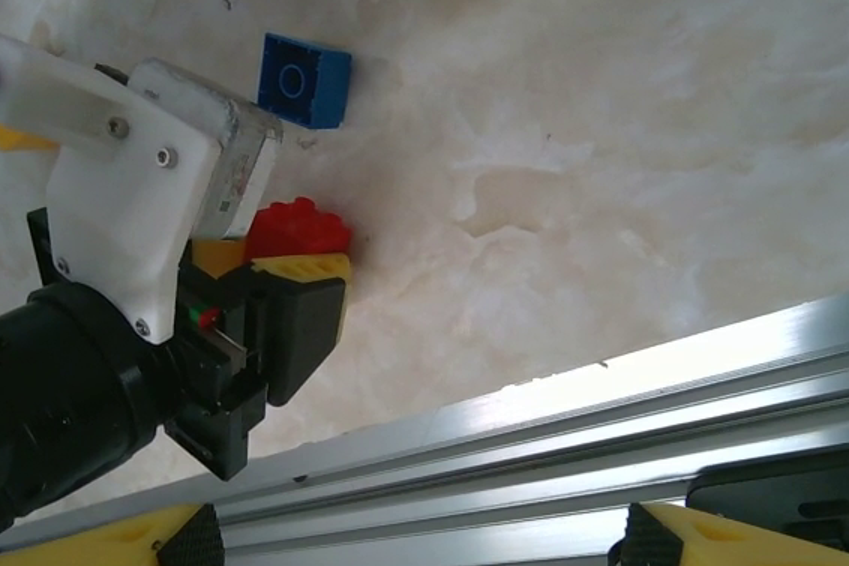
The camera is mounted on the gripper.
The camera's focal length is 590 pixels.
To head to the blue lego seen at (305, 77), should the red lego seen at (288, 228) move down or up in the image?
Up
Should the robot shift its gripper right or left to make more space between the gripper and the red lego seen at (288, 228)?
Right
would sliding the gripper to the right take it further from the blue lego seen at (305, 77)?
Yes
